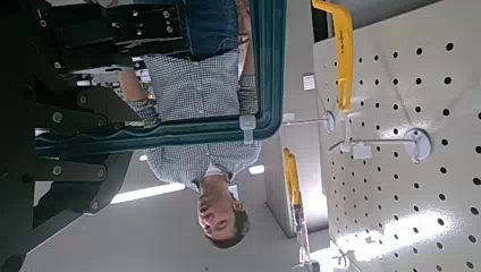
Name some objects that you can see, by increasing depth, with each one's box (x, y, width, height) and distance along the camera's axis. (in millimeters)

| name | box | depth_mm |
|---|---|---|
| white perforated pegboard | [314, 0, 167, 272] | 240 |
| white metal pegboard hook | [328, 128, 104, 36] | 257 |
| white metal pegboard hook | [282, 111, 54, 23] | 425 |

